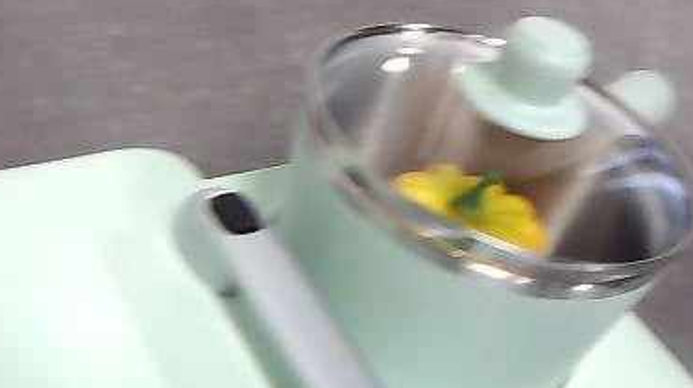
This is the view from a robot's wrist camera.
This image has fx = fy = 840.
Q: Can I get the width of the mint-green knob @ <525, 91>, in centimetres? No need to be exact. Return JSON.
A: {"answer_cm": 4}
